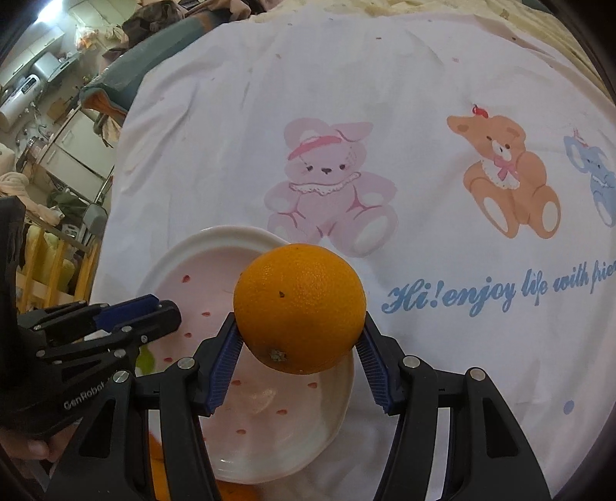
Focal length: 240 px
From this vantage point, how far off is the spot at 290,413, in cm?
About 13.9 cm.
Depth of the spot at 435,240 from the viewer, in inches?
Roughly 5.5 in.
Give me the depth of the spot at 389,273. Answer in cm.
Its depth is about 14.7 cm.
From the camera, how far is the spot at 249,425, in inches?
It's about 5.6 in away.
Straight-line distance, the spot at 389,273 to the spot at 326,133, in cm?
approx 14.7 cm
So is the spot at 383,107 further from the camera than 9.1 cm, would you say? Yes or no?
Yes
